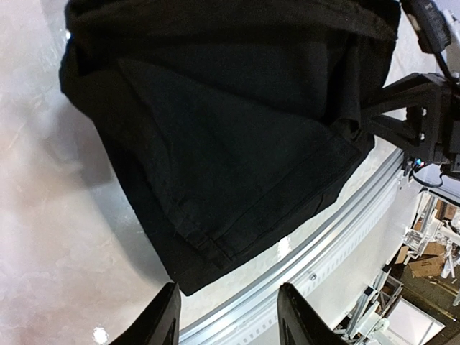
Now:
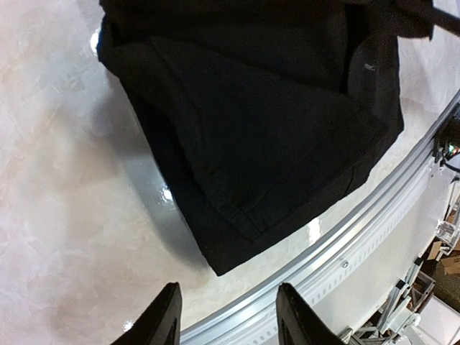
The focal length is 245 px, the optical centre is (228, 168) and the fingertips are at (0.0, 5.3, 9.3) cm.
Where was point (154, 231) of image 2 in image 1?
[121, 254]
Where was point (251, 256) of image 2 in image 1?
[219, 276]
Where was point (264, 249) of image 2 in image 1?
[233, 269]
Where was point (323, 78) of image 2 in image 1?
[298, 102]
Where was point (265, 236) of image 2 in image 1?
[234, 260]
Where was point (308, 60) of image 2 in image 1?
[284, 84]
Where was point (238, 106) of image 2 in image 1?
[207, 135]
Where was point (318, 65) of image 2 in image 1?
[293, 89]
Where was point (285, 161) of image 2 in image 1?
[255, 189]
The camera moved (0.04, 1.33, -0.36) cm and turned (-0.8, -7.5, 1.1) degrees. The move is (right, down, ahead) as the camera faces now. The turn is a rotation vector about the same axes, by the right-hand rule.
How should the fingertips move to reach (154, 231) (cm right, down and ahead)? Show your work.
Same point in image 1: (121, 254)
Lens distortion: too large to triangulate
Estimated depth ≈ 15.8 cm
Right of the camera ≈ -5.0 cm
Down from the camera ≈ 4.2 cm
Offset = (right, down, depth) - fingertips = (-5.0, 4.2, 15.8) - (0.0, 5.3, 9.3) = (-5.0, -1.1, 6.5) cm
If I closed now, would that point be between the fingertips? no
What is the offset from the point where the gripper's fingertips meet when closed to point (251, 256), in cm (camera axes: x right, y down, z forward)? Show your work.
Same point in image 1: (219, 276)
Lens distortion: too large to triangulate
Estimated depth ≈ 18.0 cm
Right of the camera ≈ 1.8 cm
Down from the camera ≈ 6.7 cm
Offset = (right, down, depth) - fingertips = (1.8, 6.7, 18.0) - (0.0, 5.3, 9.3) = (1.8, 1.4, 8.7) cm
If I closed now, would that point be between the fingertips? no
